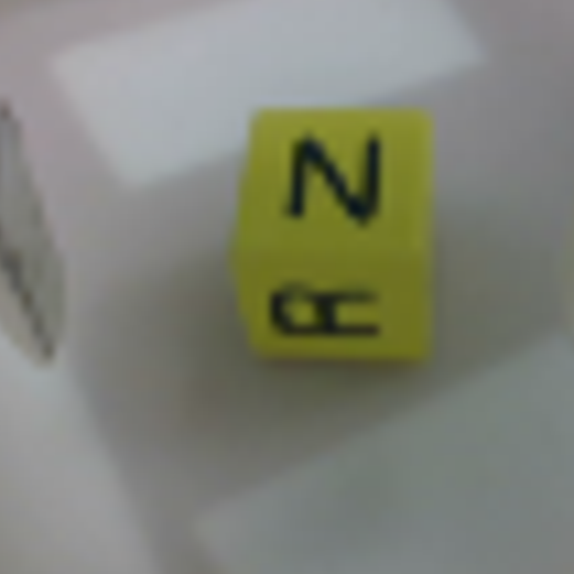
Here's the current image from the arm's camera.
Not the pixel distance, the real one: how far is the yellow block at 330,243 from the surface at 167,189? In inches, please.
Just about 2.8in.

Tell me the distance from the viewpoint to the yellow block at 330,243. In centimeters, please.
That's 19.1cm.

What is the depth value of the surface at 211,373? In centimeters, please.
Around 22.4cm.

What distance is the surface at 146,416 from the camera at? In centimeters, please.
Around 21.9cm.

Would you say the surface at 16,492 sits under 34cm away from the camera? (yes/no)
Yes

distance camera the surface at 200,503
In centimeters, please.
Somewhere near 20.7cm.

